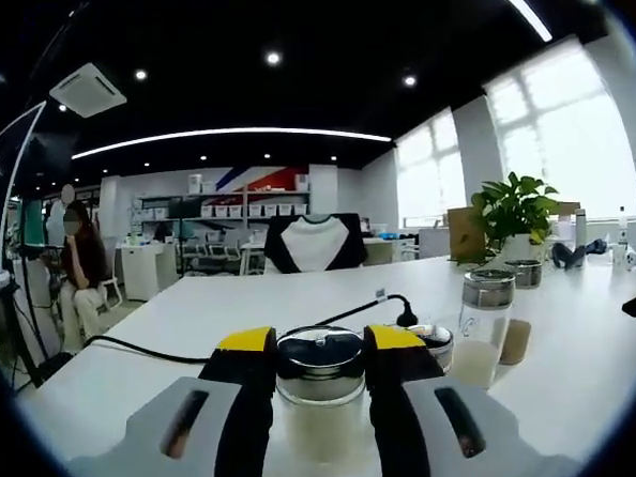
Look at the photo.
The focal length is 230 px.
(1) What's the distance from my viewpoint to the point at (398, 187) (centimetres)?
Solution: 408.3 centimetres
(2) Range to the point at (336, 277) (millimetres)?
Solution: 806 millimetres
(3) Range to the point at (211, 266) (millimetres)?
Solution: 4018 millimetres
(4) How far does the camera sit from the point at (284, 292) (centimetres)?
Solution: 60.9 centimetres
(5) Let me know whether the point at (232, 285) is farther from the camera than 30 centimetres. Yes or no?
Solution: Yes
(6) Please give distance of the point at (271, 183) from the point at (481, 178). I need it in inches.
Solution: 168.9 inches
